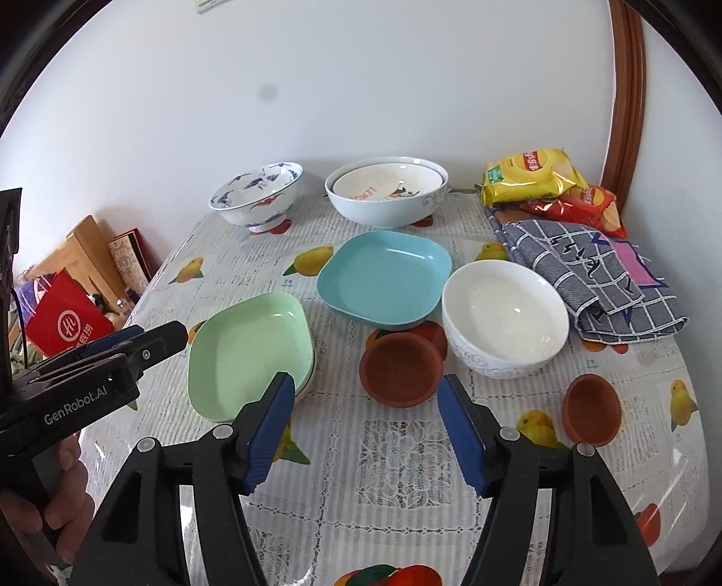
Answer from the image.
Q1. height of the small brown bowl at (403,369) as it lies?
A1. approximately 2.8 cm

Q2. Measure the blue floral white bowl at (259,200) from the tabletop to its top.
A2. approximately 8.1 cm

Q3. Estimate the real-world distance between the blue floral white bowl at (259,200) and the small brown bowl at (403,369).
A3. approximately 32.3 cm

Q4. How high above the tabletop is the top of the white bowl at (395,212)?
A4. approximately 6.3 cm

